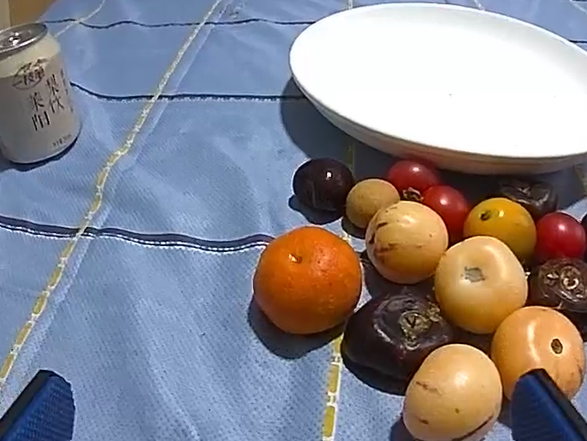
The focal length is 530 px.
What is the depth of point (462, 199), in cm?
27.0
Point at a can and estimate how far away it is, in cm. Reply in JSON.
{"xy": [22, 77], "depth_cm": 31.1}
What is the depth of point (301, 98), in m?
0.405
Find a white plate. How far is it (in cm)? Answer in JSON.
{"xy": [450, 85], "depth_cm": 39.6}
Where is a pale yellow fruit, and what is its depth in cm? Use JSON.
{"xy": [454, 390], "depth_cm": 17.5}
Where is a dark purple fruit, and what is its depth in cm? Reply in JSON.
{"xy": [325, 183], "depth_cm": 28.8}
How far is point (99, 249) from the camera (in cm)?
28.5
